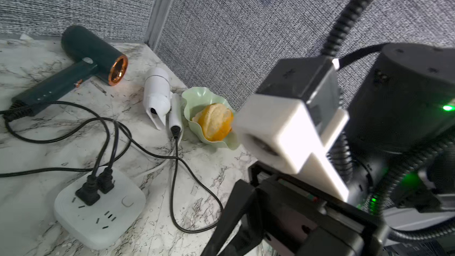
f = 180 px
Is the white power strip's pixel x-coordinate greater than half the image width?
[1] yes [2] no
2
Someone directly behind the camera, looking where it looks, wants to face the black plug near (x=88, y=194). Should they turn right or left?
[1] left [2] right
1
